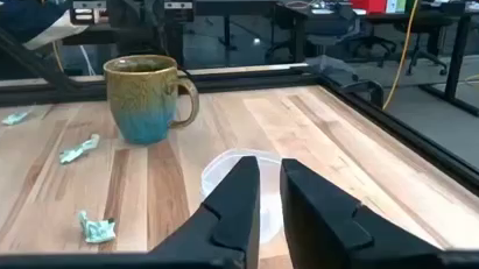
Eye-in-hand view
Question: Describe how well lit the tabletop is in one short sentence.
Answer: The tabletop is brightly and fairly evenly lit.

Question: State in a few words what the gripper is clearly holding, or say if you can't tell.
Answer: Nothing clearly held

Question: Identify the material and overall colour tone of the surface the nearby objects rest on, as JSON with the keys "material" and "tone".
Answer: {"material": "wood", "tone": "light brown"}

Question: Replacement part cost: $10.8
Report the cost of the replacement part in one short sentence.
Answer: The replacement part costs $10.8.

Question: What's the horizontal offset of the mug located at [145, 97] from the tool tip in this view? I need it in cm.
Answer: 13.6 cm left

